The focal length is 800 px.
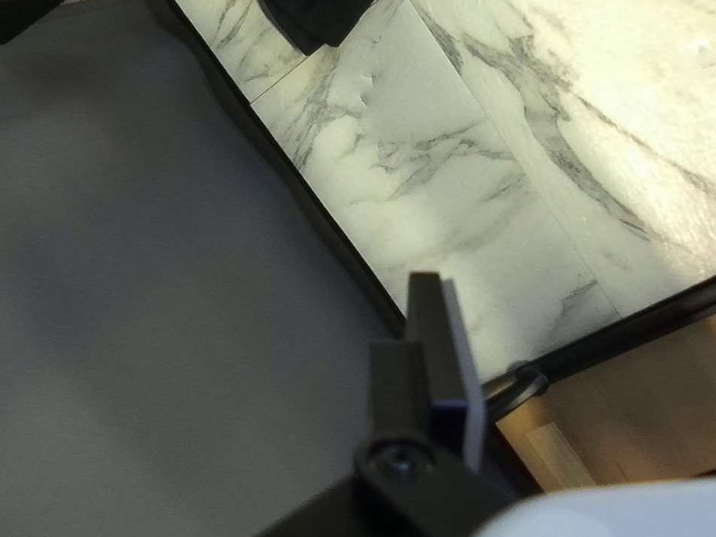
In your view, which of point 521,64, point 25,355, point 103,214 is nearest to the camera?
point 25,355

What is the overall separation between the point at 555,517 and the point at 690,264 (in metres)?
0.582

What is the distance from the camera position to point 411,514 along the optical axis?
0.320ft

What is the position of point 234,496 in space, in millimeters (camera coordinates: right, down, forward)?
(-74, 136, 483)

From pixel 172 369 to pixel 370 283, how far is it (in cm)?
24.3

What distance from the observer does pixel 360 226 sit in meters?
0.685

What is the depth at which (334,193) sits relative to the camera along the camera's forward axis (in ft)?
2.231

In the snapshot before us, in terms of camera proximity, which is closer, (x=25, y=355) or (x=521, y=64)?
(x=25, y=355)

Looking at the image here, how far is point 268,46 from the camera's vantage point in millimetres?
649

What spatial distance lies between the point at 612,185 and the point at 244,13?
0.307 metres

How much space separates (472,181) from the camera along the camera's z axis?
25.24 inches

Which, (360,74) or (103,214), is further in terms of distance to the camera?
(360,74)

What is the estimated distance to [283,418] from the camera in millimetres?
550

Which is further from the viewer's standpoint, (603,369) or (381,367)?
(603,369)

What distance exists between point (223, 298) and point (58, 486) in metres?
0.198

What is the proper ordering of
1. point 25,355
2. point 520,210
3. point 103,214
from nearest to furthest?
point 25,355 → point 103,214 → point 520,210

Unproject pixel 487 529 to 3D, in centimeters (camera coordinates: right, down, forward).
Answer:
(1.3, 2.6, 8.1)

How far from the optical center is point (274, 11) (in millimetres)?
631

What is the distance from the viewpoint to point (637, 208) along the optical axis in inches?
24.03

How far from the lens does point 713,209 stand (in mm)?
595

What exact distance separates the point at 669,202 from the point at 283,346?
297mm

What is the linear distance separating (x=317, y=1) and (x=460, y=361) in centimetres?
53.8

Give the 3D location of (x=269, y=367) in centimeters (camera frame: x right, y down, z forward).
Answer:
(-6.1, 6.9, 56.8)
